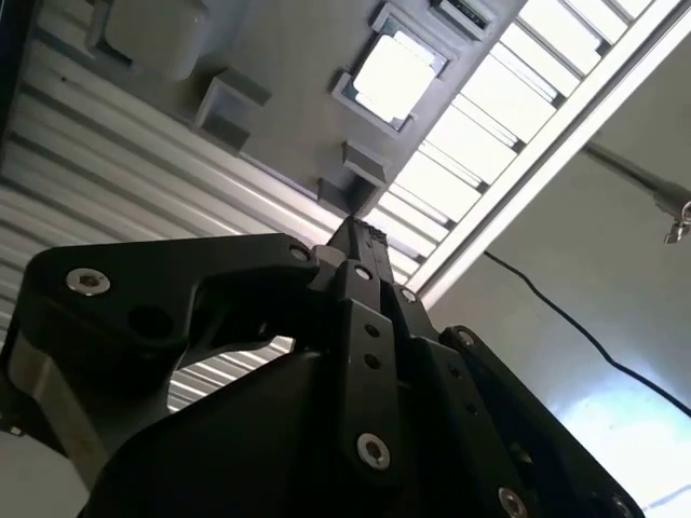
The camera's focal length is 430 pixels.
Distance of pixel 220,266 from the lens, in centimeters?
roughly 9 cm

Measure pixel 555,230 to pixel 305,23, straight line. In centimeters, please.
roughly 124 cm

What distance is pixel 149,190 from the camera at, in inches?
roughly 13 in

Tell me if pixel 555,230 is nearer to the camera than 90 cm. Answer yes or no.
no

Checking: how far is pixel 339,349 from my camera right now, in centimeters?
roughly 8 cm

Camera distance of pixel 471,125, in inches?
roughly 12 in

